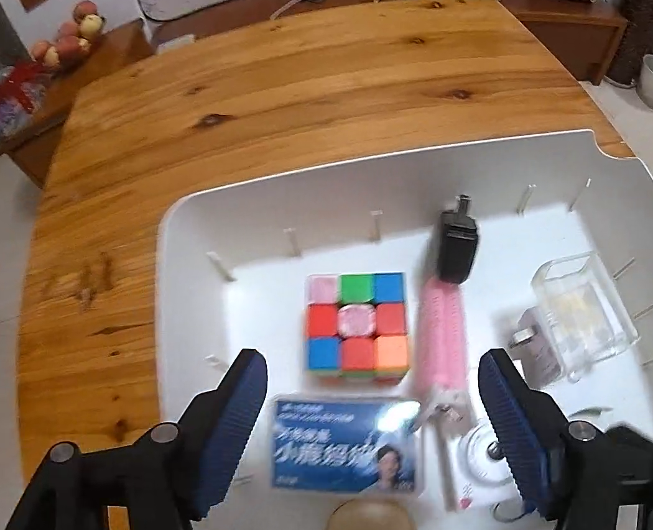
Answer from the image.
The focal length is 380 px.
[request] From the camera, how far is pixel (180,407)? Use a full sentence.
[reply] Pixel (180,407) sits 16.8 centimeters from the camera.
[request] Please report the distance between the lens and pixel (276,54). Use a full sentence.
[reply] From where the picture was taken, pixel (276,54) is about 39.9 centimeters away.
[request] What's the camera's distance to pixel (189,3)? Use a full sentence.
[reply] Pixel (189,3) lies at roughly 104.1 centimeters from the camera.
